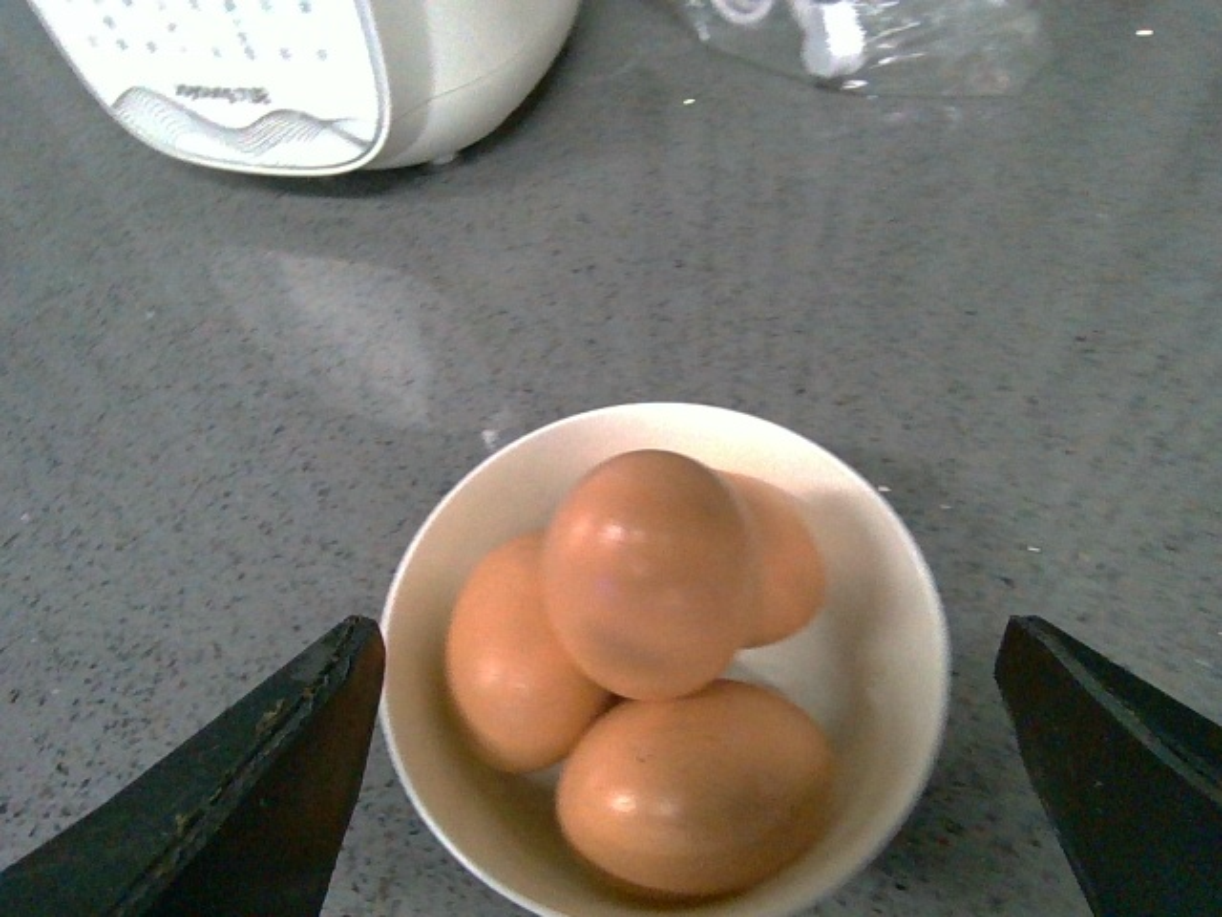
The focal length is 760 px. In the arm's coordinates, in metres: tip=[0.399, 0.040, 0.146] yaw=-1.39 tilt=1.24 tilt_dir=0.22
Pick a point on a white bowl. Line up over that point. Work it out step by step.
White bowl: pixel (915, 621)
Spot straight below the gripper: (684, 778)
Offset right in the image ≈ 0.049 m
Offset up in the image ≈ 0.030 m
Image right, in the arm's axes = (cos(yaw), sin(yaw)) = (cos(-1.39), sin(-1.39)) = (0.180, -0.984)
Image up, in the arm's axes = (-sin(yaw), cos(yaw)) = (0.984, 0.180)
Move = offset right · image right + offset up · image up = 0.049 · (0.180, -0.984) + 0.030 · (0.984, 0.180) = (0.038, -0.043) m
Target = tip + move = (0.399, 0.040) + (0.038, -0.043) = (0.437, -0.003) m
Length of the move = √(0.038² + (-0.043)²) = 0.057 m
Lined up before the move (within 0.02 m)? 0.057 ≥ 0.02, so no
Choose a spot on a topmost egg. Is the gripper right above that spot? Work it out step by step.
Topmost egg: pixel (646, 572)
Spot straight below the gripper: (684, 778)
Offset right in the image ≈ -0.004 m
Offset up in the image ≈ 0.023 m
Image right, in the arm's axes = (cos(yaw), sin(yaw)) = (cos(-1.39), sin(-1.39)) = (0.180, -0.984)
Image up, in the arm's axes = (-sin(yaw), cos(yaw)) = (0.984, 0.180)
Move = offset right · image right + offset up · image up = -0.004 · (0.180, -0.984) + 0.023 · (0.984, 0.180) = (0.022, 0.008) m
Target = tip + move = (0.399, 0.040) + (0.022, 0.008) = (0.421, 0.048) m
Length of the move = √(0.022² + 0.008²) = 0.023 m
Lined up (within 0.02 m)? 0.023 ≥ 0.02, so no
